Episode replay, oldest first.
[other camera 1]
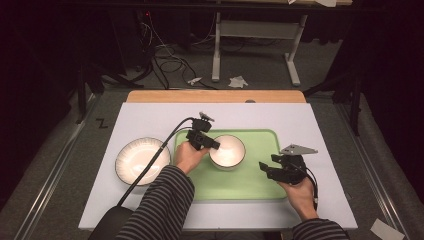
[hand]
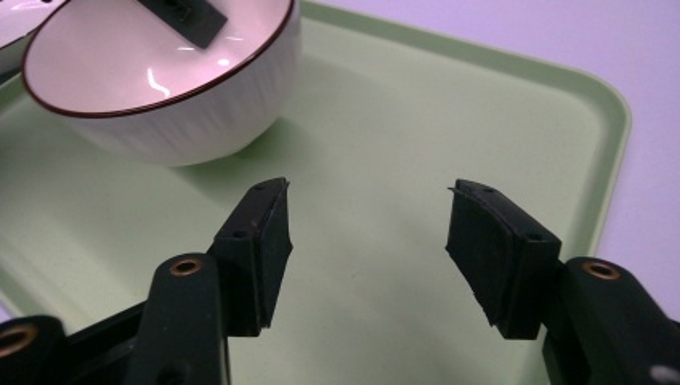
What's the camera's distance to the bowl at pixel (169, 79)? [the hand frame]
~0.197 meters
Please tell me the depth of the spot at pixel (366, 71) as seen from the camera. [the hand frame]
~0.237 meters
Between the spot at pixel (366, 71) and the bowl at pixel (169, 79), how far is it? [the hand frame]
~0.123 meters
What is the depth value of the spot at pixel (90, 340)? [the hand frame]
~0.063 meters
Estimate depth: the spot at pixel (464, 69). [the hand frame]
~0.228 meters
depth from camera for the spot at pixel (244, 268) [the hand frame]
~0.073 meters
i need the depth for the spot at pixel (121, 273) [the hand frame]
~0.178 meters
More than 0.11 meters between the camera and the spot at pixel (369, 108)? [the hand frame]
yes
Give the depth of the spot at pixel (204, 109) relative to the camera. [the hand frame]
~0.137 meters
